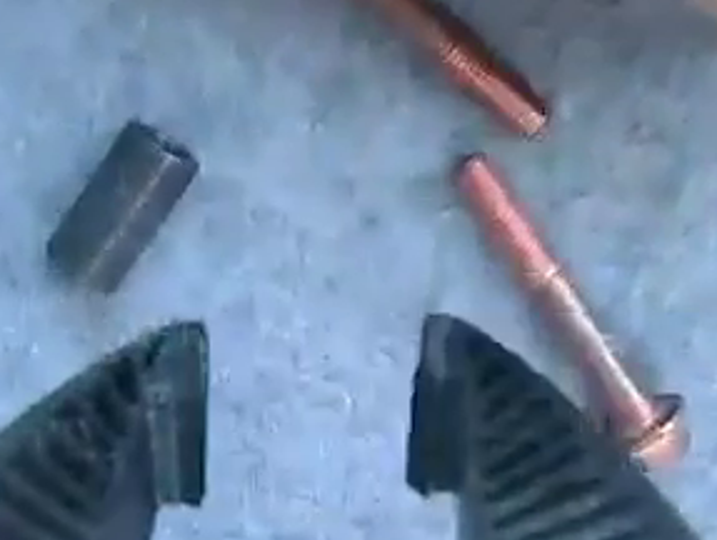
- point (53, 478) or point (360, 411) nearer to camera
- Point (53, 478) is closer to the camera.
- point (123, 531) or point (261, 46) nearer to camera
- Point (123, 531) is closer to the camera.
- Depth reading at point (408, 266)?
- The depth is 9.8 inches.
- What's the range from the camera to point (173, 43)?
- Roughly 9.5 inches from the viewpoint.
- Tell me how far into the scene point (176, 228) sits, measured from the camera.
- Approximately 9.9 inches.
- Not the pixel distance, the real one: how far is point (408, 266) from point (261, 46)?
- About 2.3 inches, straight-line.
